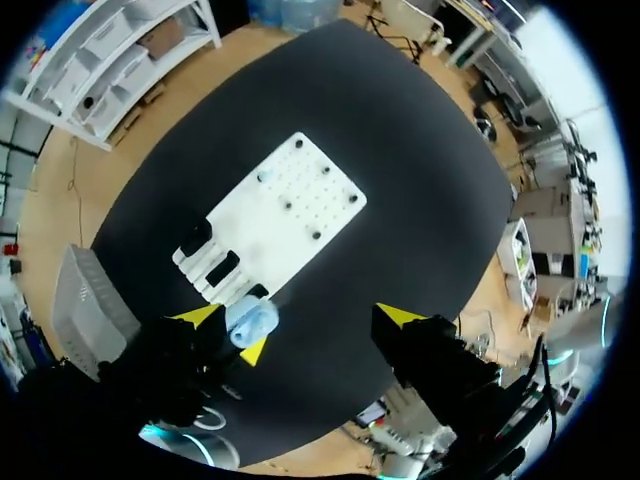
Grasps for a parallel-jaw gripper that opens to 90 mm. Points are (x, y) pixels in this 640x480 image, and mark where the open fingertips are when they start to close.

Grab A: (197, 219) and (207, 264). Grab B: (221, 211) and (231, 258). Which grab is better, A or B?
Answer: A

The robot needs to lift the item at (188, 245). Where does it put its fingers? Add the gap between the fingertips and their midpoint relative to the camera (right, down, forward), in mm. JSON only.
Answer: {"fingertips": [[194, 229], [210, 250]], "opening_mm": 44, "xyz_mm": [-162, 10, 301]}

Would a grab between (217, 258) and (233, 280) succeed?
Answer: Yes

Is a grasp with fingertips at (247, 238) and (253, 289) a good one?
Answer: No

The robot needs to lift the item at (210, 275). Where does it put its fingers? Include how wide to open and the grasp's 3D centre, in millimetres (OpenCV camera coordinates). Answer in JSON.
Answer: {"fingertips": [[218, 256], [236, 277]], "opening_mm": 43, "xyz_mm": [-122, 51, 304]}

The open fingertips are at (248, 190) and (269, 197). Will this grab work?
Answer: No

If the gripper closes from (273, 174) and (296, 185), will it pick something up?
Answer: No

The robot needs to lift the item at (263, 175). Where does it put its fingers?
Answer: [[253, 171], [273, 179]]

